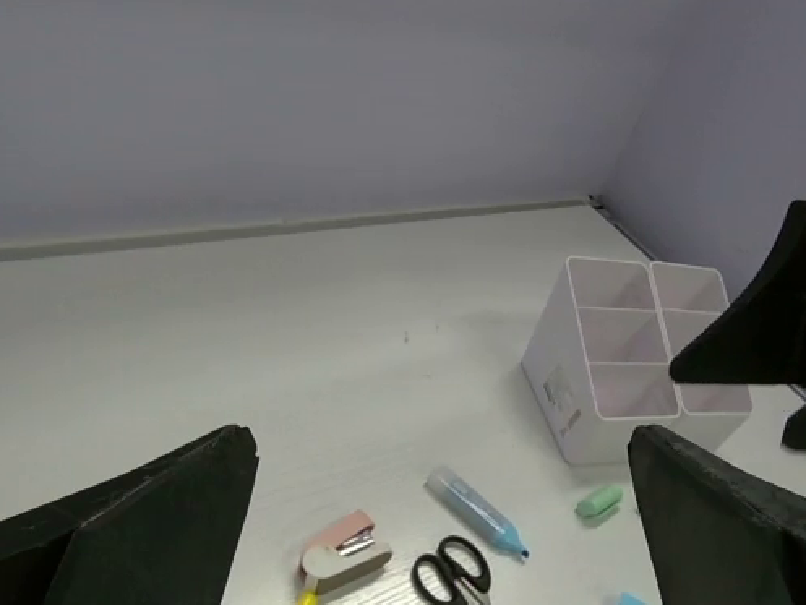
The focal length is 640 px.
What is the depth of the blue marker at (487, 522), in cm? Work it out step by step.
Actual span ≈ 10.1 cm
Edges: (434, 473), (526, 557)
Span in the image = sqrt((526 - 434)^2 + (557 - 473)^2) = 125 px
Distance = focal length * actual span / span in the image = 640 * 10.1 / 125 = 51.7 cm
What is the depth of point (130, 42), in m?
0.54
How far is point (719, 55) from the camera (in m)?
0.86
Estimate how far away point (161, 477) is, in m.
0.11
